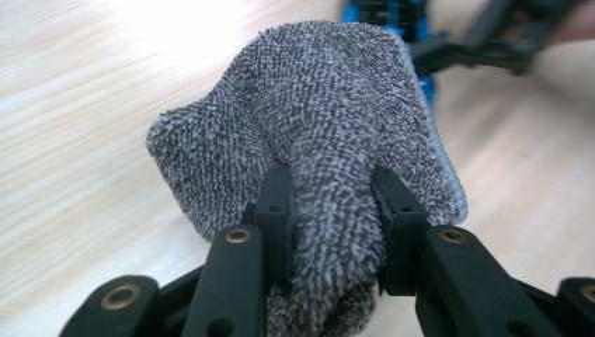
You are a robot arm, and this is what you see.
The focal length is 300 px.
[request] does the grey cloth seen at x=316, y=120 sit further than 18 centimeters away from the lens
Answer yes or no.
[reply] No
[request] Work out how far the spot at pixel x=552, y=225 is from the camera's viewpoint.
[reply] Approx. 19 centimeters
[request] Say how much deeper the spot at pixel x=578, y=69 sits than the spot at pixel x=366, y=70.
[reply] Approx. 15 centimeters
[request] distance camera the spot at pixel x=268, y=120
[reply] Approx. 9 centimeters
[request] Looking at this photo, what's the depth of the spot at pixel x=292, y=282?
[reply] Approx. 7 centimeters
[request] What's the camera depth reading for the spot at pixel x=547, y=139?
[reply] Approx. 21 centimeters
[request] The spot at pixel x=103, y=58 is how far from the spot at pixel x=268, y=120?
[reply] Approx. 17 centimeters
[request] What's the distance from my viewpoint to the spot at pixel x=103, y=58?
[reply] Approx. 20 centimeters
